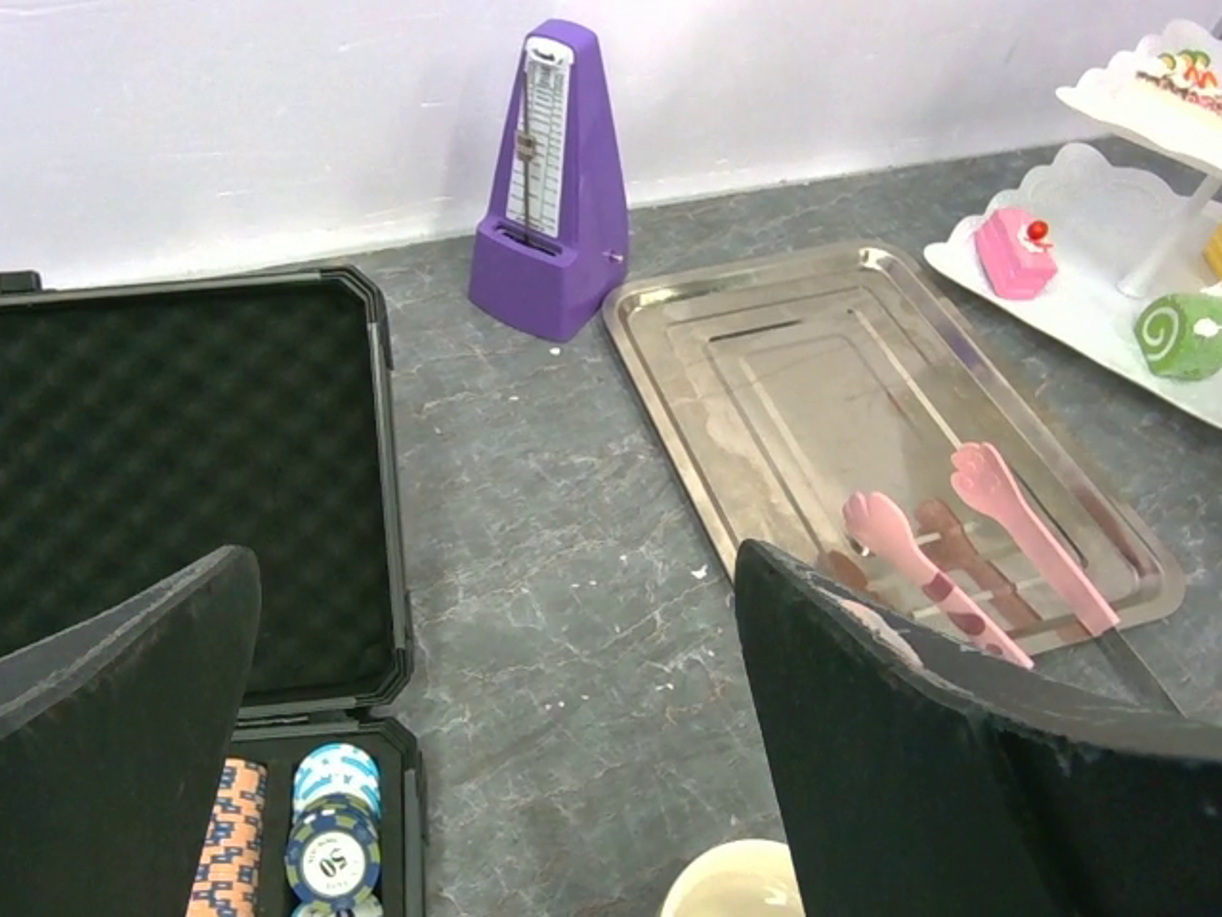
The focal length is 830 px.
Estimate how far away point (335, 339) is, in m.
0.398
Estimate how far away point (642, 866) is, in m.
0.398
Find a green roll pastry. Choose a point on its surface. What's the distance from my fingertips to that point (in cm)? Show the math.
Where the fingertips would meet: pixel (492, 565), depth ≈ 14.9 cm
Green roll pastry: pixel (1184, 329), depth ≈ 55.8 cm
Forward = object depth - fingertip depth = 55.8 - 14.9 = 40.9 cm
Right of the fingertips ≈ 46.7 cm
Down from the fingertips ≈ -10.9 cm
Straight-line distance = √(forward² + right² + down²) = √(40.9² + 46.7² + (-10.9)²) = 63.0 cm
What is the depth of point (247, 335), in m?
0.397
